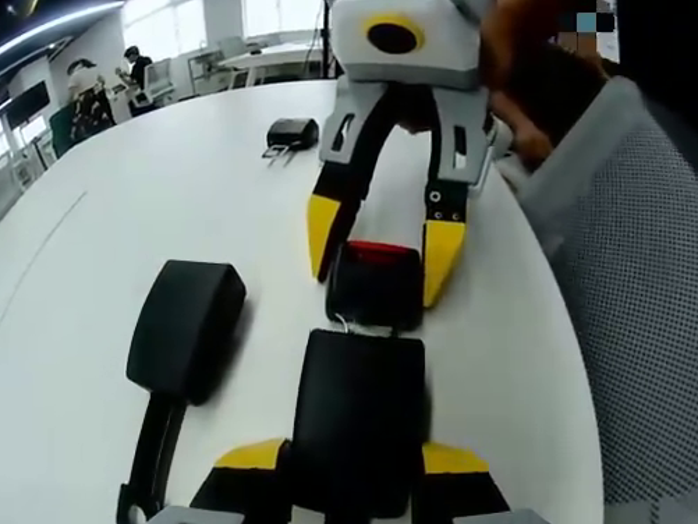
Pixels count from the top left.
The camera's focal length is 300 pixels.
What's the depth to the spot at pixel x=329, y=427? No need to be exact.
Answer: ~90 mm
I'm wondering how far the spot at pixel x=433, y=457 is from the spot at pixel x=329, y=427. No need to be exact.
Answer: ~38 mm
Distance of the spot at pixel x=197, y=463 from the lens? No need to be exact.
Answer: ~101 mm
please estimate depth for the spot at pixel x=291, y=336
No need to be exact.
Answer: ~150 mm
